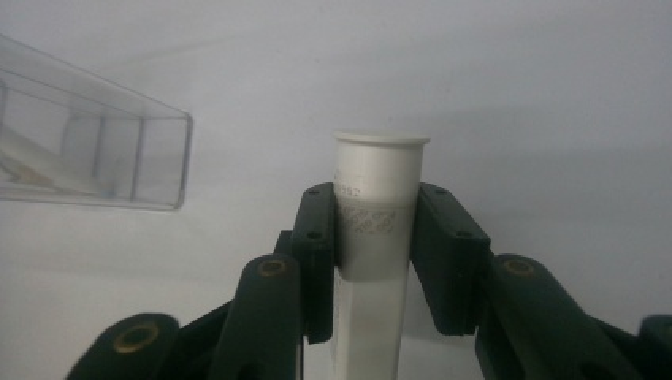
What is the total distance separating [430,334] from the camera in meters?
0.141

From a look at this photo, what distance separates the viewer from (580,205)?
126 millimetres

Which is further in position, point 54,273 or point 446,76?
point 54,273

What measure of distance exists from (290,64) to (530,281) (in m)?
0.158

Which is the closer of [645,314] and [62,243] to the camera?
[645,314]

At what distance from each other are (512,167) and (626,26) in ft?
0.211

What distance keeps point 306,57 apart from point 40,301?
25.5cm

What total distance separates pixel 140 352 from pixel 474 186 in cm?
12.8

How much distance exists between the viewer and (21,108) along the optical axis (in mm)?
129

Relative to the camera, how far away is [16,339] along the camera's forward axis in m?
0.250

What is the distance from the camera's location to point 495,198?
0.451 feet

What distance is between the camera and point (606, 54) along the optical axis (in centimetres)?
12.8

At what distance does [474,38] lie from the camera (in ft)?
0.485

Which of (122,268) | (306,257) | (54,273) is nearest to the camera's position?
(306,257)

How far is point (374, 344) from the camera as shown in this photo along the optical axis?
0.088m

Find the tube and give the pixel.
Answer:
(379, 190)

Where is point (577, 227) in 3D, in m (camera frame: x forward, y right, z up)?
(0.125, 0.089, -0.013)

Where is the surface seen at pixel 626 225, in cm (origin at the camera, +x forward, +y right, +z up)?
(12.0, 10.2, -1.2)
